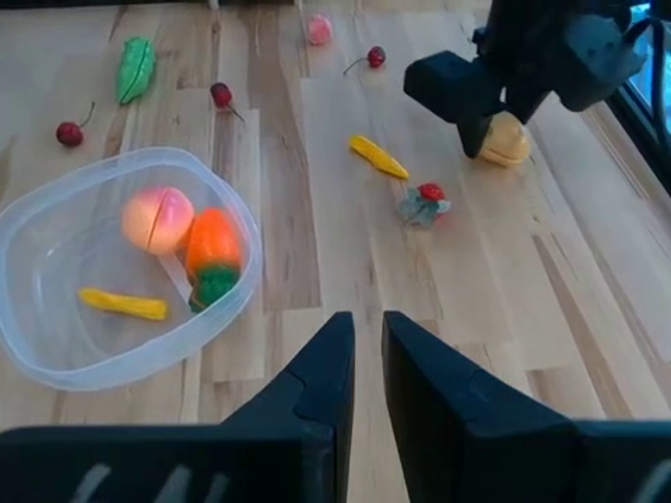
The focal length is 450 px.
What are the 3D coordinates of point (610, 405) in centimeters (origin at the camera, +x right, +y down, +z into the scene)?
(18.4, 10.3, 30.3)

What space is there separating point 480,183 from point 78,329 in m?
0.35

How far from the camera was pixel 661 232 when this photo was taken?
385 millimetres

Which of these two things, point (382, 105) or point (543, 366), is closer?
point (543, 366)

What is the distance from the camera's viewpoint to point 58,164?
413 millimetres

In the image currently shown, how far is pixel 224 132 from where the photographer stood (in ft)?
1.45

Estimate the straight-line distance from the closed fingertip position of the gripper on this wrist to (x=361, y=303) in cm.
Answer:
23.3

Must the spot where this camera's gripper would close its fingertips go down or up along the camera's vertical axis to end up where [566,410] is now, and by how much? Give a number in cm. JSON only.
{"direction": "down", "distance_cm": 8.6}

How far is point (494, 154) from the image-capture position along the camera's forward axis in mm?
415

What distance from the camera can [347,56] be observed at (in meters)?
0.52

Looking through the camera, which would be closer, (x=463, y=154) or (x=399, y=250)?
(x=399, y=250)

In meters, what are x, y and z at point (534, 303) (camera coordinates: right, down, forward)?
(0.151, 0.040, 0.345)

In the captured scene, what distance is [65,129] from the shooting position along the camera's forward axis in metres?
0.42

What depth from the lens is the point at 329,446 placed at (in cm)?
5.2

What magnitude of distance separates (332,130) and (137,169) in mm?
183

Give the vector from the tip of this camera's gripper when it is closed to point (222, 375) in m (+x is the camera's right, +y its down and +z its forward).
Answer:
(-0.085, 0.065, 0.198)

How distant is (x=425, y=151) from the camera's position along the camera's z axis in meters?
0.43

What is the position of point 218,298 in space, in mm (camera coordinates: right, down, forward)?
(-79, 32, 305)

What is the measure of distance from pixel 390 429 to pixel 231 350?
0.396 ft

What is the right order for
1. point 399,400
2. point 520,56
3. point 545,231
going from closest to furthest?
1. point 399,400
2. point 520,56
3. point 545,231

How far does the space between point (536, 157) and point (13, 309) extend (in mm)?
461

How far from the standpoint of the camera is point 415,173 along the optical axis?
41.6cm

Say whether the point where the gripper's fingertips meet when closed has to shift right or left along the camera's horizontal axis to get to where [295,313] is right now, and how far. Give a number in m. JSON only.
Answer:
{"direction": "left", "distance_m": 0.038}

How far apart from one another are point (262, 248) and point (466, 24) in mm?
405

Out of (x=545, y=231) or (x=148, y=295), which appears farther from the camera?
(x=545, y=231)

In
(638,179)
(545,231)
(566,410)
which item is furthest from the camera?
(638,179)

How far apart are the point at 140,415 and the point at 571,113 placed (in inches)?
18.88
